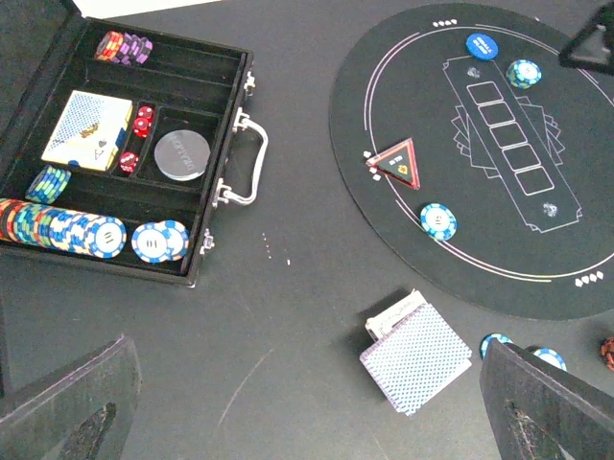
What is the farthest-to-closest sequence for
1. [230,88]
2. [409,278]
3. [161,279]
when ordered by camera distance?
[230,88] → [409,278] → [161,279]

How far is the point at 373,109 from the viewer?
49.0cm

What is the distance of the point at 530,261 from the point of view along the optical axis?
43.9 cm

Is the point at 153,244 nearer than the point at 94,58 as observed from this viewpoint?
Yes

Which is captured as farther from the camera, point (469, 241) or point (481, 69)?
point (481, 69)

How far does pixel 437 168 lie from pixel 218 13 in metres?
0.367

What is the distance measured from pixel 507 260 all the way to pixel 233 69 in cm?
40.0

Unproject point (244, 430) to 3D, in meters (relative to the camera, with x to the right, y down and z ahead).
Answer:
(-0.059, 0.183, 0.345)

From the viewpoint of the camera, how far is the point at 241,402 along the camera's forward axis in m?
0.353

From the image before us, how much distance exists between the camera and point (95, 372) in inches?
3.01

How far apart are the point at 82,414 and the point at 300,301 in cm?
32.5

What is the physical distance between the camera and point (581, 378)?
1.312 feet

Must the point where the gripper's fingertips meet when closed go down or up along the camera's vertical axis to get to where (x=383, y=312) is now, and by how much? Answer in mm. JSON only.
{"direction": "down", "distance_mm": 48}

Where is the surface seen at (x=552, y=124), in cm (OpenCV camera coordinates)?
(33.9, -15.1, 51.8)

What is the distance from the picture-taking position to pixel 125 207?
39.3cm

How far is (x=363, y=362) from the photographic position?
0.347 meters

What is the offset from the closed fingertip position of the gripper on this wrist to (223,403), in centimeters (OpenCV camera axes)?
(-8.0, 12.7, 25.5)

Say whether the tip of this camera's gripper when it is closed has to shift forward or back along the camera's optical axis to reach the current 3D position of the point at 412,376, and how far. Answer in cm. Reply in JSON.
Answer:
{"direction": "forward", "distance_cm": 24.9}

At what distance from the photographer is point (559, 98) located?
53.8cm

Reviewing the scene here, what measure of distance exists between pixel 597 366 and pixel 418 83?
0.402 m

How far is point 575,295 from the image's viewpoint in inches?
16.94

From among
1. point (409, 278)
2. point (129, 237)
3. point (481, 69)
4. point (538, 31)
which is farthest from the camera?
point (538, 31)

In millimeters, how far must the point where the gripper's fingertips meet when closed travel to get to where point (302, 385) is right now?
292

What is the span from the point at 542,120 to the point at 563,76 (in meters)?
0.100

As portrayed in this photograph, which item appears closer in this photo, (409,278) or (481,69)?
(409,278)

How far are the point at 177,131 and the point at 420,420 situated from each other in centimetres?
40.0

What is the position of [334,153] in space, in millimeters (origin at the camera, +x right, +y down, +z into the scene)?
(32, -96, 461)
